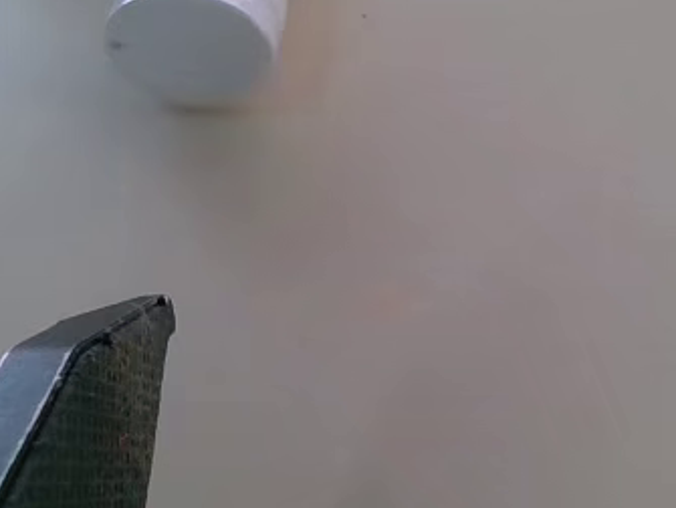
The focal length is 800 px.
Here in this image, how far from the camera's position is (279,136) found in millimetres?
214

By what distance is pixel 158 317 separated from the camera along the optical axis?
99mm

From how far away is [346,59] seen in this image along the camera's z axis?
239 mm

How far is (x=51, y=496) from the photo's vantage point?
0.066 meters

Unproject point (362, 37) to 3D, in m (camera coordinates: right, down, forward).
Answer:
(0.008, -0.066, 0.246)

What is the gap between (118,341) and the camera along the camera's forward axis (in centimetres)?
8.2

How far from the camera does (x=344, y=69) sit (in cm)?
23.5

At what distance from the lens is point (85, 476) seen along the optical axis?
0.073 metres

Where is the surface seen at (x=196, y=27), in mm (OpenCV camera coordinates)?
(-35, -57, 204)

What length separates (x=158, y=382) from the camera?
0.324 feet

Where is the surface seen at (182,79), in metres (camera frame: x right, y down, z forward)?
(-0.040, -0.046, 0.213)

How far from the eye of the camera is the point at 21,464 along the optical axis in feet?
0.207
